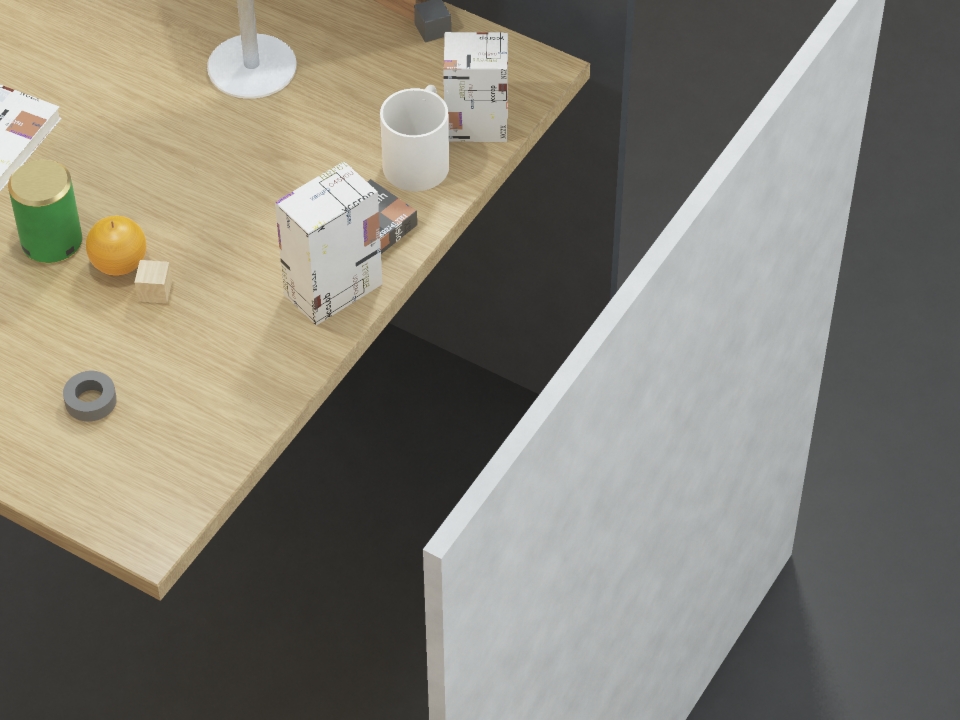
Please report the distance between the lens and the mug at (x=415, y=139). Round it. 3.0 m
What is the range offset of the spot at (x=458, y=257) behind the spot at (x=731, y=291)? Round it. 1.0 m
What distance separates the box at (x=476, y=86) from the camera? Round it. 3.0 m
